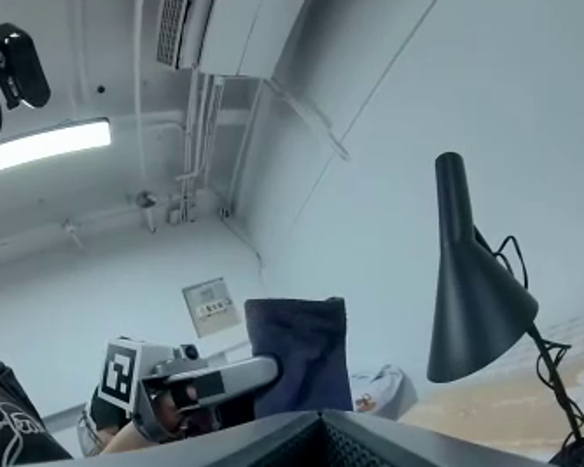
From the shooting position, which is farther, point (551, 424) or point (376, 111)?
point (376, 111)

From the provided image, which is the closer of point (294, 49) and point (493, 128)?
point (493, 128)

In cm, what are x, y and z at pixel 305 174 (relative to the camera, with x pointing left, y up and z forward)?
(-9.5, 45.2, 201.0)

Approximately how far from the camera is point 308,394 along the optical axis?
8.07 inches

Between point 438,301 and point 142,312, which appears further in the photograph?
point 142,312

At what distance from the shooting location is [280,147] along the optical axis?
88.35 inches

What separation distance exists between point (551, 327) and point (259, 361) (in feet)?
3.520

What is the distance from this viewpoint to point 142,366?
0.216 metres

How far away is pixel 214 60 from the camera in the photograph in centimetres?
157.4

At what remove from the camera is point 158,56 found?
1.488 meters

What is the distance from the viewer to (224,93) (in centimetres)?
225.7

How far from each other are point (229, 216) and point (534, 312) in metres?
3.236

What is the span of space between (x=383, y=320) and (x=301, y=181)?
3.938ft

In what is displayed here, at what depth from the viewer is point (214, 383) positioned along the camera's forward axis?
0.201m

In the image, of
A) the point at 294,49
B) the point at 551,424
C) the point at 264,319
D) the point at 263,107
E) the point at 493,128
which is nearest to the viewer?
the point at 264,319

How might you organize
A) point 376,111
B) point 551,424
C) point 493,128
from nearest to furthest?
1. point 551,424
2. point 493,128
3. point 376,111

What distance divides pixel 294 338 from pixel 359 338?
175.4 cm

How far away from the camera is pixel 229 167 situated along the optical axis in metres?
2.839

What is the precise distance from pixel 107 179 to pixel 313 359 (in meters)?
2.836

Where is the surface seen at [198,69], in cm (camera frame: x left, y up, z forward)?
(61.3, 107.5, 160.3)

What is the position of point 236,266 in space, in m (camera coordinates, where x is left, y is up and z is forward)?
(0.623, -0.363, 2.939)

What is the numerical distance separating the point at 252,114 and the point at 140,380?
2.415 m

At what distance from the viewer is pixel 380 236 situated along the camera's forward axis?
1477mm
